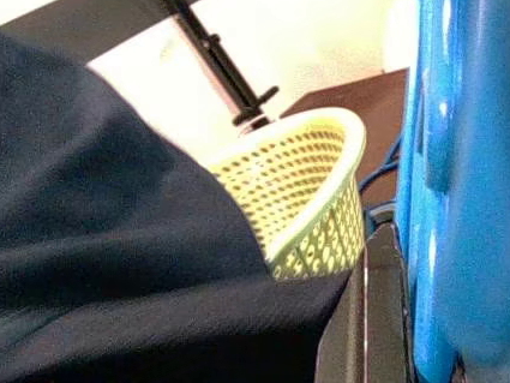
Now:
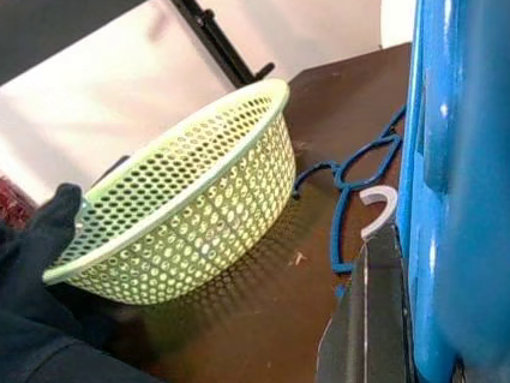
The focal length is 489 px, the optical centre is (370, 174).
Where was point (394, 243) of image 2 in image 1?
on the gripper
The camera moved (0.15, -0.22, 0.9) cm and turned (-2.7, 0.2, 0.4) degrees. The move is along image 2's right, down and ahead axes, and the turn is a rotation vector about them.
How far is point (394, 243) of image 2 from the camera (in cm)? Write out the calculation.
Match in image 1: it moves with the camera, so can't triangulate
Estimated depth ~ 8.9 cm
